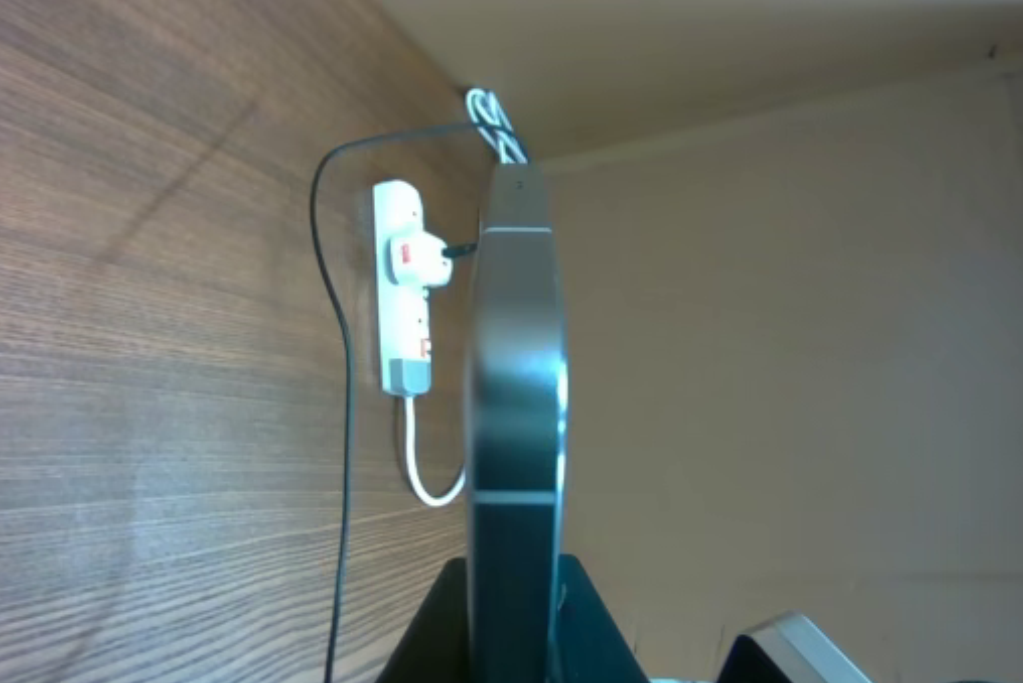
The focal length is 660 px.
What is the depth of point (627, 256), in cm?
97.2
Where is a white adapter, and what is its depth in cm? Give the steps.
Pixel: (415, 268)
Edge pixels: (411, 185), (417, 393)
Apparent size = sqrt((417 - 411)^2 + (393 - 185)^2) = 208 px
Physical size: about 20.2 cm
Depth = focal length * physical size / apparent size = 660 * 20.2 / 208 = 64.1 cm
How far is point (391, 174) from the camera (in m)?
0.658
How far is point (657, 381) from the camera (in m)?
0.940
